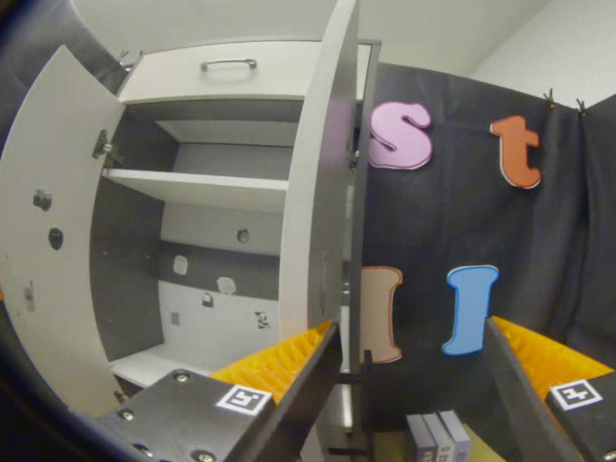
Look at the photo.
Pick the nearer of the spot at pixel x=245, y=159 and the spot at pixel x=427, y=56.
=> the spot at pixel x=245, y=159
Pick the nearer of the spot at pixel x=507, y=95 and the spot at pixel x=485, y=27.
=> the spot at pixel x=507, y=95
If I'm looking through this camera, how far away is the spot at pixel x=472, y=132 (mm)? Spell it out.
=> seven hundred thirty-five millimetres
What's the camera depth reading for the spot at pixel x=272, y=289 (mm)? Spell it out.
=> seven hundred thirty-three millimetres
